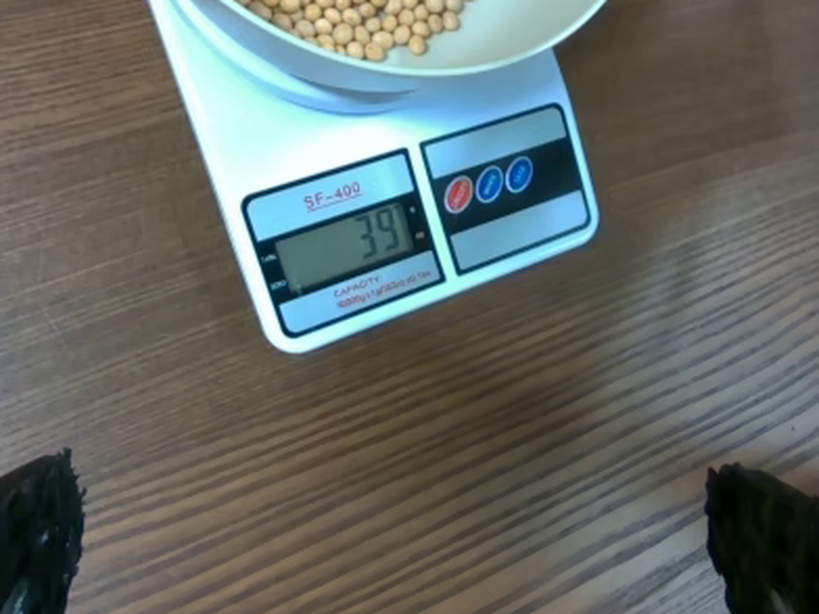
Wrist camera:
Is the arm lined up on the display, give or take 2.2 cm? No.
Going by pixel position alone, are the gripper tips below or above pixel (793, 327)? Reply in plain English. In the picture, the gripper tips are below pixel (793, 327).
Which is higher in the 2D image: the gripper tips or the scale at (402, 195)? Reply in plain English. In the 2D image, the scale at (402, 195) appears higher than the gripper tips.
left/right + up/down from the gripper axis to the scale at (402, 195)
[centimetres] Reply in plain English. In the gripper frame, pointing the fingers straight at the scale at (402, 195) calls for a shift of 0.4 cm left and 2.2 cm down.
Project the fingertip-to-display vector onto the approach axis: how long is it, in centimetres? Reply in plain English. Only counting the approach direction, the display is forward of the fingertip plane by 16.4 cm.
